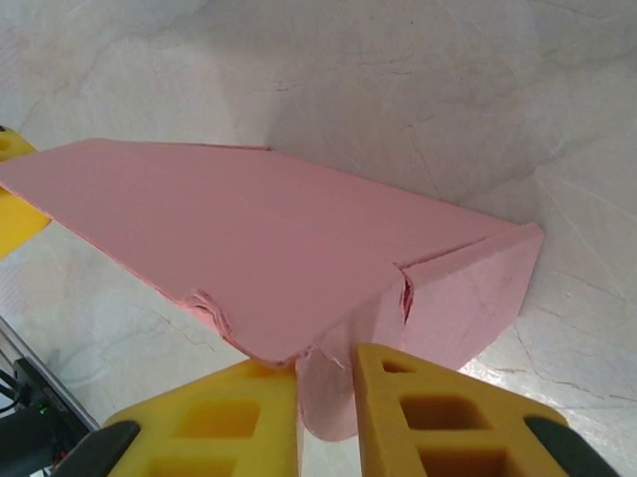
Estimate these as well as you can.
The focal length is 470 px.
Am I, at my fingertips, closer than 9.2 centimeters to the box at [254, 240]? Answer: yes
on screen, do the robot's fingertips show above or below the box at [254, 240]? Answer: below
